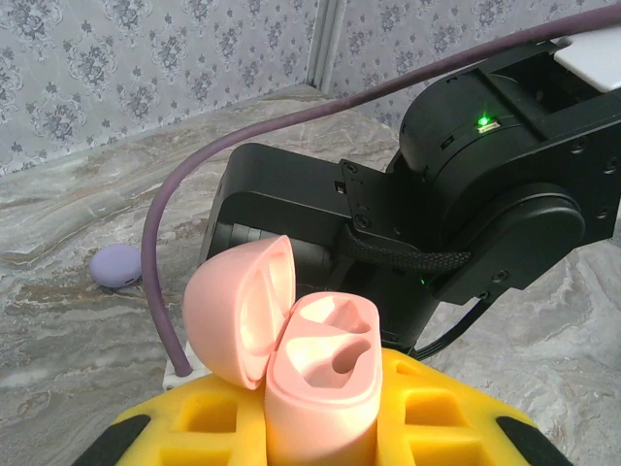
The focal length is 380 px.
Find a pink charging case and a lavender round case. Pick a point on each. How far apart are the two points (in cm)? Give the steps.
Pink charging case: at (320, 379), depth ≈ 7.3 cm
Lavender round case: at (118, 265), depth ≈ 37.0 cm
Gap in the image plane ≈ 19.3 cm
Depth gap = 37.0 - 7.3 = 29.7 cm
Total distance = √(gap in the image plane² + depth gap²) = √(19.3² + 29.7²) = 35.4 cm
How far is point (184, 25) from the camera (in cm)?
56.6
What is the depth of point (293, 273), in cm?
9.8
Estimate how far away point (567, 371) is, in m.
0.40
